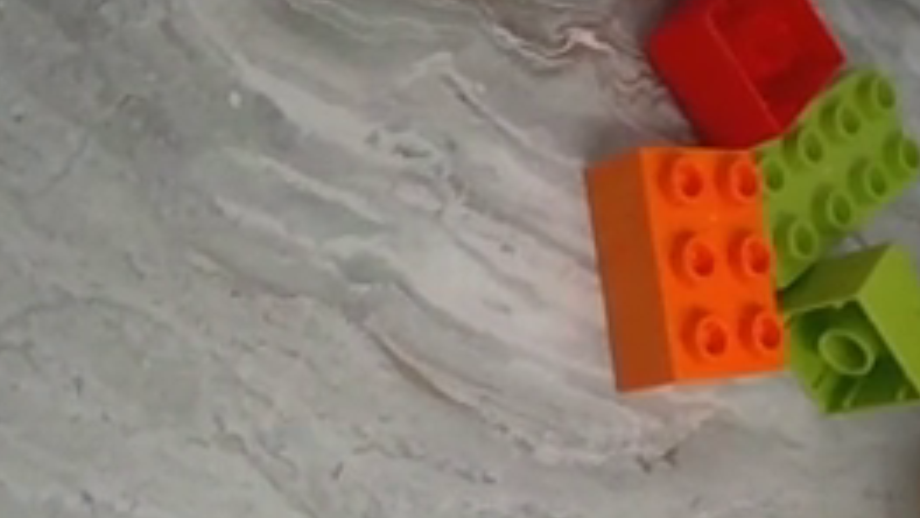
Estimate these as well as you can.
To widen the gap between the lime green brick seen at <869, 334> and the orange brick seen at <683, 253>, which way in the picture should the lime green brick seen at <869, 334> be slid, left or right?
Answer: right
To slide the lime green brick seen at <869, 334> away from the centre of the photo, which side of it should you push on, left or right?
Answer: left
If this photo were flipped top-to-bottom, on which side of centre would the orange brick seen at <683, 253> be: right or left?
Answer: right
